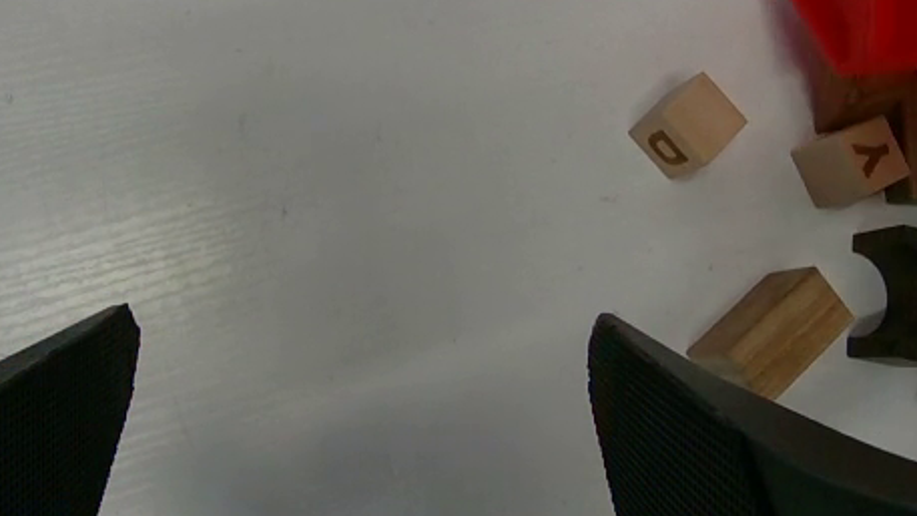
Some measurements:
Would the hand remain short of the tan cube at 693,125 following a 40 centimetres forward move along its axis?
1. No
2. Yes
1
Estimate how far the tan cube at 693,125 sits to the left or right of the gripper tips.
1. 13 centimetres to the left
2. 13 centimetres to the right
2
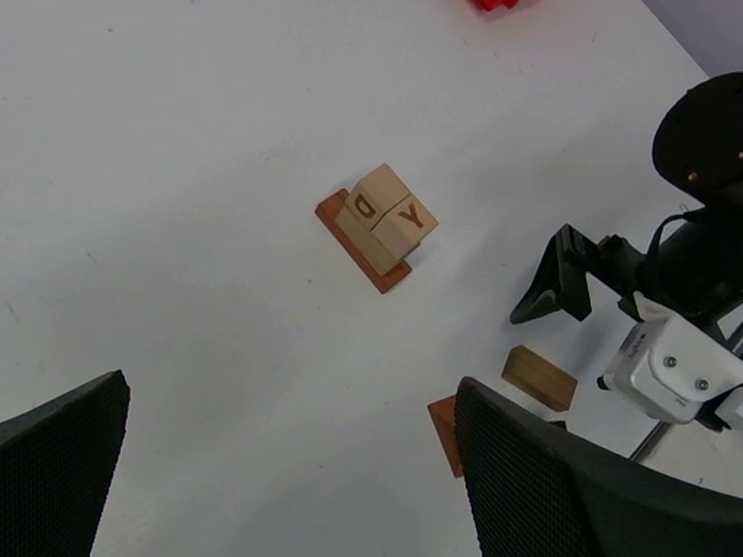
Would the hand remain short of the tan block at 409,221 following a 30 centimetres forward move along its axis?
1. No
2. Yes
1
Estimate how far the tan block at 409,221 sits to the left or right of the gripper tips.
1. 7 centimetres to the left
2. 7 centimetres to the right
2
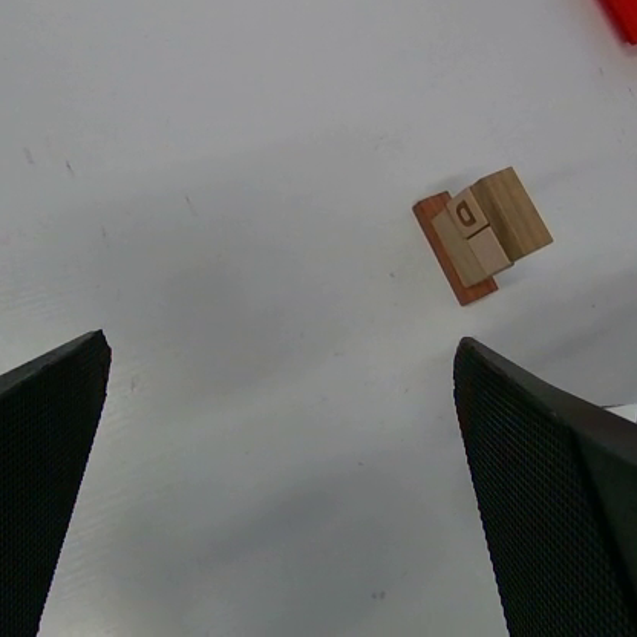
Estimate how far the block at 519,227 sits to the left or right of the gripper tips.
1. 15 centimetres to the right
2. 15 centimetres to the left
1
